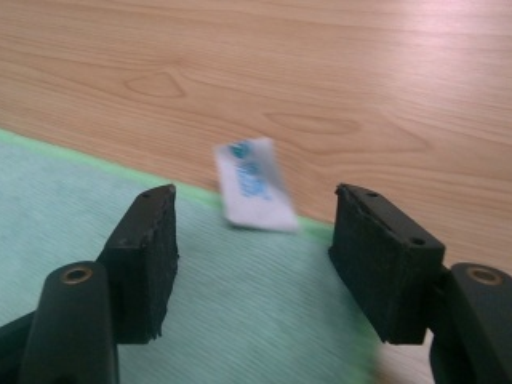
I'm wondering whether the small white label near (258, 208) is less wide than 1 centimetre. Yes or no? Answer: No.
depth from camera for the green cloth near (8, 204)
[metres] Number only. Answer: 0.132
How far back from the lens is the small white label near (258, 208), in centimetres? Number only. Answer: 11.9
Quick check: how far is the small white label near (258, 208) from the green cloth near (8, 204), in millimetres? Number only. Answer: 95
